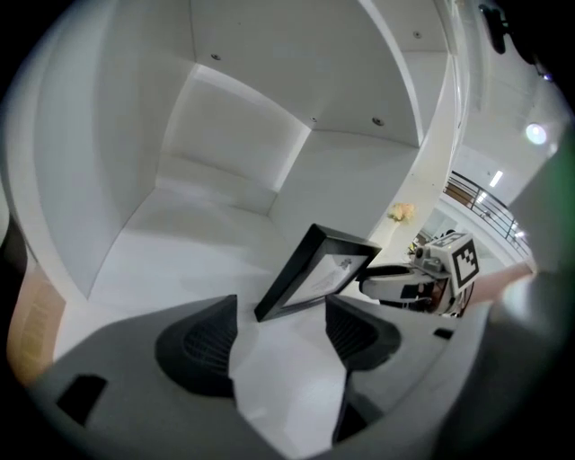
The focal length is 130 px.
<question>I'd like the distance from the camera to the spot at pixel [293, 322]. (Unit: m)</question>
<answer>Around 0.136 m.</answer>
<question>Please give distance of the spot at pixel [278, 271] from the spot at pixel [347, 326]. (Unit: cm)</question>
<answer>Around 13.6 cm.</answer>
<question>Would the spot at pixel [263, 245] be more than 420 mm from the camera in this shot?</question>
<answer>no</answer>
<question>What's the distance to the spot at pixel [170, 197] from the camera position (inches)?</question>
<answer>I'd estimate 7.6 in.</answer>
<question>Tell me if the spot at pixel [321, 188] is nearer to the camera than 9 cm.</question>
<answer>no</answer>
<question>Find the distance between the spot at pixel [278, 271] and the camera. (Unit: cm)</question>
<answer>Close to 18.9 cm.</answer>
